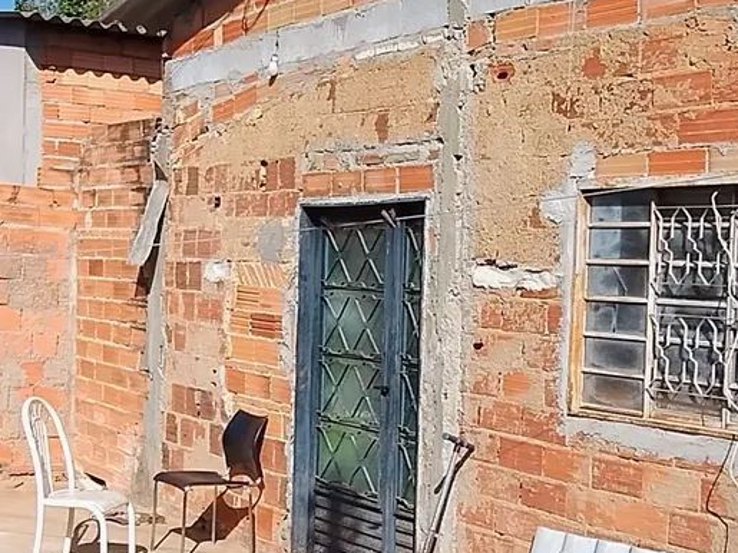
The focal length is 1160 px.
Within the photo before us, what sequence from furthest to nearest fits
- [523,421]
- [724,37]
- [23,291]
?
[23,291] → [523,421] → [724,37]

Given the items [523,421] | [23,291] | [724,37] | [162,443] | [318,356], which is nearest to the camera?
[724,37]

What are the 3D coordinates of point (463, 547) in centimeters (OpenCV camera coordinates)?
(47, 134, 568)

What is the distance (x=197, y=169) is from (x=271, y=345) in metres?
1.59

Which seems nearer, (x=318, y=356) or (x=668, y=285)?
(x=668, y=285)

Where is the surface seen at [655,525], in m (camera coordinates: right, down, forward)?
(1.19, 1.03, 4.77)

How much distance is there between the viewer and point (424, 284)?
5972 millimetres

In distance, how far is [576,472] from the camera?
201 inches

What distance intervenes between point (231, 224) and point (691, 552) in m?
4.02

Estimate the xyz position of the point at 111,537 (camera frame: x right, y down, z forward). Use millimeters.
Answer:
(-1719, 1743, 7664)

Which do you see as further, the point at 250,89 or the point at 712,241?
the point at 250,89

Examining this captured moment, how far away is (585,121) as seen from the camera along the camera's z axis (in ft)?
16.9

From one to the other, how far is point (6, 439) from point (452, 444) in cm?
546

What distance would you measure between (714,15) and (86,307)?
655cm

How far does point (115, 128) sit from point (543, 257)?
541 centimetres

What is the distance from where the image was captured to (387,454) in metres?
6.32

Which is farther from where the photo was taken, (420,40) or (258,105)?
(258,105)

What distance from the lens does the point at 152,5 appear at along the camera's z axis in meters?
8.44

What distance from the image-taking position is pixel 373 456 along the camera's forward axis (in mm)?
6475

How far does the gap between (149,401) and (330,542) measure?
7.76ft

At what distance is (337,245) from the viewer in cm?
685

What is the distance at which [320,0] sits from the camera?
694cm

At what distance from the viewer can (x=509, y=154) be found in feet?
18.2
